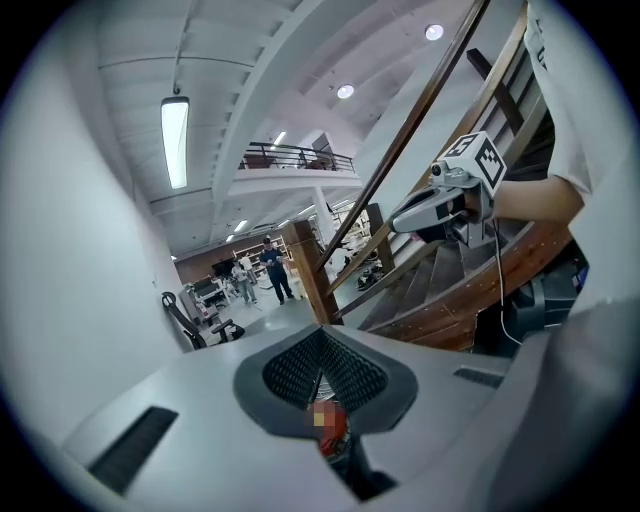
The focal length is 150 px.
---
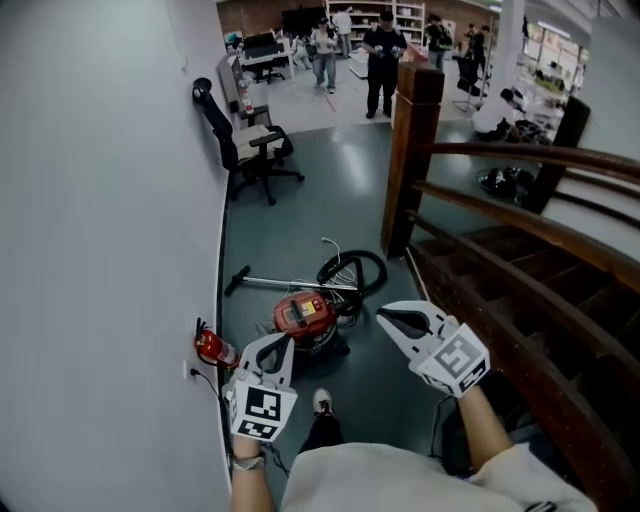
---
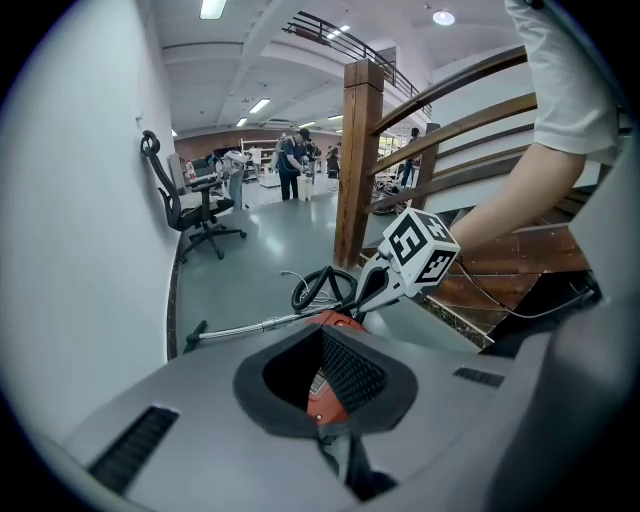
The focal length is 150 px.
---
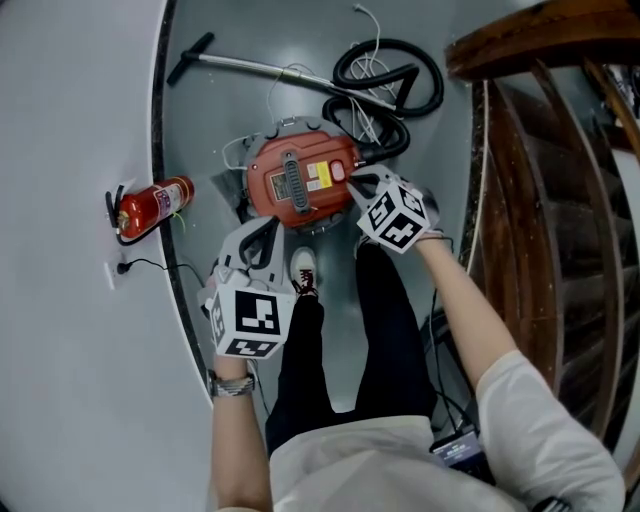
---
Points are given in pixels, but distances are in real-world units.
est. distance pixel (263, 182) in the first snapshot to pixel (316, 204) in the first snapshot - 5.2 feet
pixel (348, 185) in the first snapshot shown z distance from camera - 16.0 feet
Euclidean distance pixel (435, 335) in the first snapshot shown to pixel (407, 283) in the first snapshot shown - 2.6 feet
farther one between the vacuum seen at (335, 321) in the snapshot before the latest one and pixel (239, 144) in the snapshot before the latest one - Pixel (239, 144) in the snapshot before the latest one
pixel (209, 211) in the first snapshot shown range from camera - 10.6 feet
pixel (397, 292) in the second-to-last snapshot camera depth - 0.7 feet
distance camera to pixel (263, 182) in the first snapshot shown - 9.5 feet
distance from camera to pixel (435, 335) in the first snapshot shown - 2.4 feet
